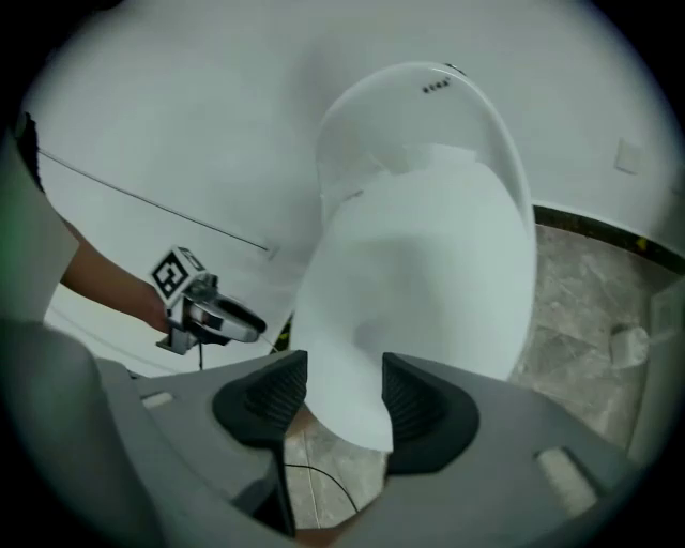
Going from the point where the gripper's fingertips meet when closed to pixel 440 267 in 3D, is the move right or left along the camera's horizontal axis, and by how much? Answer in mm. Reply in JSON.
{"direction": "right", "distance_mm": 127}

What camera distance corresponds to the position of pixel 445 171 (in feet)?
0.704

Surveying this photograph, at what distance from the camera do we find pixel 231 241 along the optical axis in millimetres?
651

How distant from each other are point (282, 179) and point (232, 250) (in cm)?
42.9

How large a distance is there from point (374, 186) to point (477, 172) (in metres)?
0.187

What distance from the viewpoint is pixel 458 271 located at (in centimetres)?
16.6

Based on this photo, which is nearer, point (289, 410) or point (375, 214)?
point (289, 410)

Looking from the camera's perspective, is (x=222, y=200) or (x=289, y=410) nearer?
(x=289, y=410)

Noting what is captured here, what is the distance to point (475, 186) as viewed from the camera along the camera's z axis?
176 millimetres

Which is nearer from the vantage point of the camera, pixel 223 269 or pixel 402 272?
pixel 402 272

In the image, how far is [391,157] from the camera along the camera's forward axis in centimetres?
29.6

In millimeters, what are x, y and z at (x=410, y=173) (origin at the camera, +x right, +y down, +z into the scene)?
(121, -180, 256)

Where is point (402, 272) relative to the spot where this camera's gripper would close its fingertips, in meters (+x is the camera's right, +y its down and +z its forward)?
(0.088, -0.053, 0.108)

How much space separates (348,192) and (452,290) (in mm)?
303

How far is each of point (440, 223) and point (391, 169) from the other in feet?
0.659

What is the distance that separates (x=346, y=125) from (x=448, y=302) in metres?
0.381

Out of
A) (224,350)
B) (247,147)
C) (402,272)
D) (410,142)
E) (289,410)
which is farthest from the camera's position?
(224,350)

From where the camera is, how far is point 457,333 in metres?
0.145

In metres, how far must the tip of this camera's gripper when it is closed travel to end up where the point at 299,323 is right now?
0.210

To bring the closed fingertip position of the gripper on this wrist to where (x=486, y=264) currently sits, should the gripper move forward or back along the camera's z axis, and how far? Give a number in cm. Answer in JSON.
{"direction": "forward", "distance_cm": 3.9}

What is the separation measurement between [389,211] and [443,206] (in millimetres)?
89

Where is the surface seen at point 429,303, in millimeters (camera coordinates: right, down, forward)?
(103, 37, 179)

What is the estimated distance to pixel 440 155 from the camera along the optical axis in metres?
0.229

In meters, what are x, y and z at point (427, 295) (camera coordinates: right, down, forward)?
(0.103, 0.028, 0.184)

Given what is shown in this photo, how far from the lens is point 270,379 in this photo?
6.2 centimetres

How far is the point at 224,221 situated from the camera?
0.607 meters

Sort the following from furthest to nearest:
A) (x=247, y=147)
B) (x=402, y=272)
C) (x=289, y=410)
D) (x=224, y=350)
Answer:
(x=224, y=350)
(x=247, y=147)
(x=402, y=272)
(x=289, y=410)
